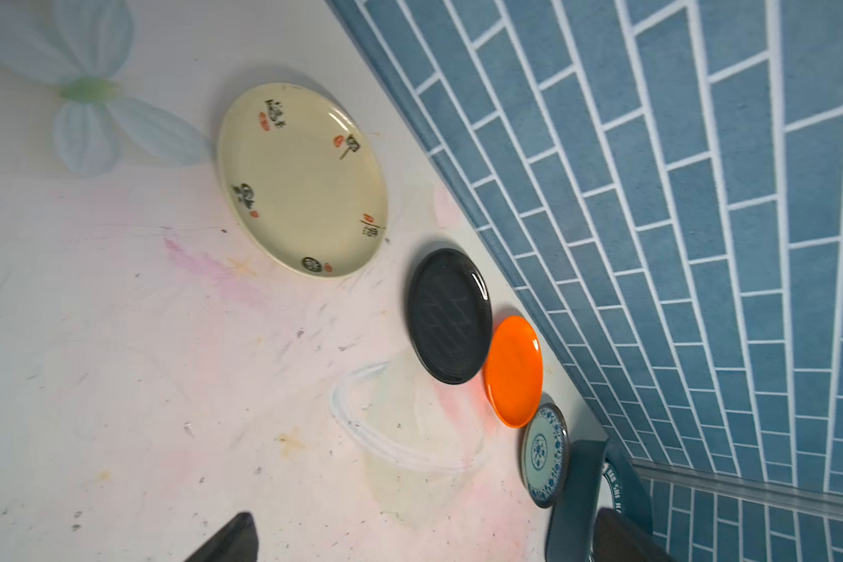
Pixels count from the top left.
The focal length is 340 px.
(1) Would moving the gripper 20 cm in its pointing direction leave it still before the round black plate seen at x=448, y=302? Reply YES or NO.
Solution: YES
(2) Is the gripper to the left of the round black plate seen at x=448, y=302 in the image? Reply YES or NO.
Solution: YES
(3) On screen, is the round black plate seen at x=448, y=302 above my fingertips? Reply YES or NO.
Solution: YES.
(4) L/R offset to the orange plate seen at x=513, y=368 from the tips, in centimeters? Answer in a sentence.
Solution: Relative to the jaws, the side-to-side position of the orange plate seen at x=513, y=368 is 13.9 cm to the right.
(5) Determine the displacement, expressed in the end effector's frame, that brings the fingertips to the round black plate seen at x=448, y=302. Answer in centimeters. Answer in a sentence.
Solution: You'd move 3.4 cm to the right, 7.3 cm down and 31.8 cm forward.
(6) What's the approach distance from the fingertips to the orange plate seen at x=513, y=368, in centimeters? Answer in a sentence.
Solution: Counting only the direction the gripper points, the orange plate seen at x=513, y=368 is ahead of the jaw tips by 36.8 cm.
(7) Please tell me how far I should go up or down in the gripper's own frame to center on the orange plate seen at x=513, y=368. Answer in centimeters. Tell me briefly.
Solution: Shift 19.3 cm down.
